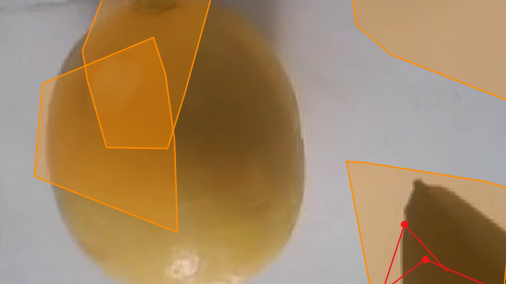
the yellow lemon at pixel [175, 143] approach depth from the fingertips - 1.6 cm.
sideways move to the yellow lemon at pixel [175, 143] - Left: 0.4 cm.
